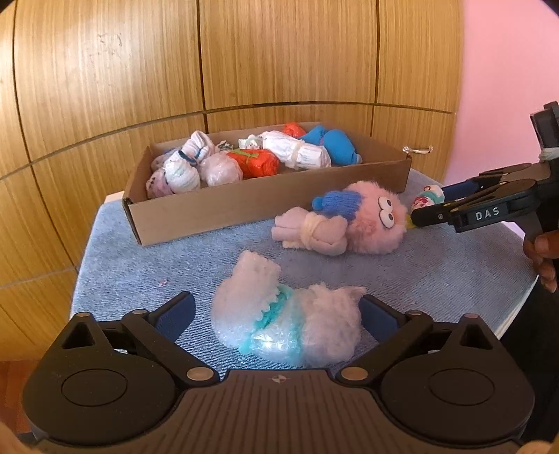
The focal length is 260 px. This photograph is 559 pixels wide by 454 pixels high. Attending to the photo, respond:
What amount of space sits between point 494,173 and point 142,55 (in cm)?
49.6

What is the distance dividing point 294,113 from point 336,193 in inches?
11.16

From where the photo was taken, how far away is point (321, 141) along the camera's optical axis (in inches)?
14.08

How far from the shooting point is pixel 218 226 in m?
0.240

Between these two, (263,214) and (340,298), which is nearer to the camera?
(340,298)

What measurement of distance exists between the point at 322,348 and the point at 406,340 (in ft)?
0.166

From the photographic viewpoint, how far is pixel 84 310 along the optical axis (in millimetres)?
164

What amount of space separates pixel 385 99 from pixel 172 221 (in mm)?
483

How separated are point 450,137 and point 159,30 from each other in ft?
2.424

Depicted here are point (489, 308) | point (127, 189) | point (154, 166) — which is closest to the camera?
point (489, 308)

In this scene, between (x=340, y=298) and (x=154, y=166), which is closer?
(x=340, y=298)

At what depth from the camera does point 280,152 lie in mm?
329

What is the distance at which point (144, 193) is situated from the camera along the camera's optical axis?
26.7 centimetres

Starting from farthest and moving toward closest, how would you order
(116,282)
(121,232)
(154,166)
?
(154,166)
(121,232)
(116,282)

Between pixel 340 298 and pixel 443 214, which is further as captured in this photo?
pixel 443 214

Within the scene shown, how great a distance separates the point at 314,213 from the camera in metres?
0.213

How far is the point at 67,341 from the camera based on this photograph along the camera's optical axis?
6.1 centimetres

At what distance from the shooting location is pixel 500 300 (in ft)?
0.520

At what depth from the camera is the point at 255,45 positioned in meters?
0.335

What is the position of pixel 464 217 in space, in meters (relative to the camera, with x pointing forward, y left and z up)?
(0.177, -0.150, 0.017)

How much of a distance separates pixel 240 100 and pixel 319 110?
0.483 ft

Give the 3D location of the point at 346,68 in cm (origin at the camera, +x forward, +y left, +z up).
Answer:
(40.3, -12.2, 31.4)

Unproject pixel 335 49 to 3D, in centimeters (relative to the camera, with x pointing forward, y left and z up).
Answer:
(37.5, -9.8, 33.7)
